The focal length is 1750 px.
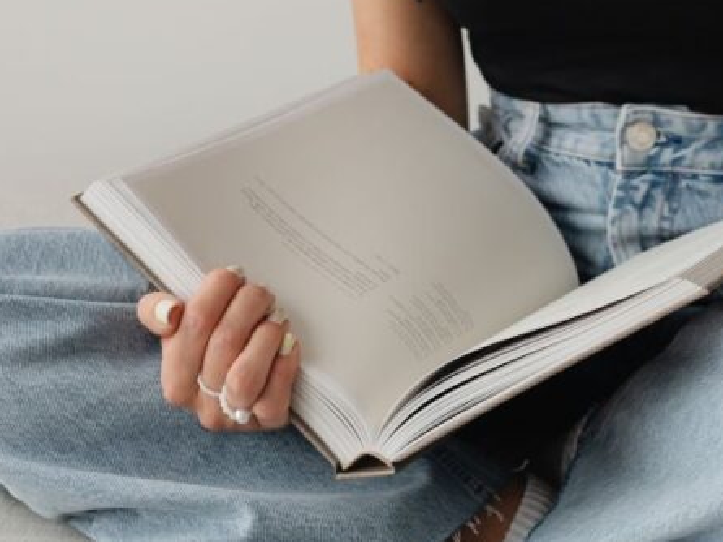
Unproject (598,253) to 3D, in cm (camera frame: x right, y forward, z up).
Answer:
(16, 118, 1)

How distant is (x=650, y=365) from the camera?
41.6 inches

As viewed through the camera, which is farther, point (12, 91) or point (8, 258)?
point (12, 91)

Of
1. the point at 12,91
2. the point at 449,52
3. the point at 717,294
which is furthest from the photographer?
the point at 12,91

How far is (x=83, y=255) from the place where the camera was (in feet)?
3.99

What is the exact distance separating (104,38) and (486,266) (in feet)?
3.38

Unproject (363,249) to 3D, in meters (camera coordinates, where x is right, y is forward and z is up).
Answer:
(0.00, 1.05, 0.01)

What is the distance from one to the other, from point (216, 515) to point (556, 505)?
207 millimetres

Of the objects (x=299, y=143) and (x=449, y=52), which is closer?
(x=299, y=143)

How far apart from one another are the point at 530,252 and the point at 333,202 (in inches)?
5.3

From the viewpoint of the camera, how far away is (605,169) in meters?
1.17

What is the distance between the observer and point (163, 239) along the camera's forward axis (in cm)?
99

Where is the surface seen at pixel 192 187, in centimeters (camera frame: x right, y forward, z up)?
(-10, 102, 5)

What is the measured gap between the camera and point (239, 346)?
3.19 ft

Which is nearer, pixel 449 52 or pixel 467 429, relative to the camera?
pixel 467 429

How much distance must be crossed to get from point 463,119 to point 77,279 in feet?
1.13

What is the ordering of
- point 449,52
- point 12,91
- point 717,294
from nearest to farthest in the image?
1. point 717,294
2. point 449,52
3. point 12,91

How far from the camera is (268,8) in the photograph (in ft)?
6.47

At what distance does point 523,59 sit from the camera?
1.23m

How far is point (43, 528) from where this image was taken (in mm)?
1136

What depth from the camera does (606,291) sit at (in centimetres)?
94

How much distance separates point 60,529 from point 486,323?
1.01ft

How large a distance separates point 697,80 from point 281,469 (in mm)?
381
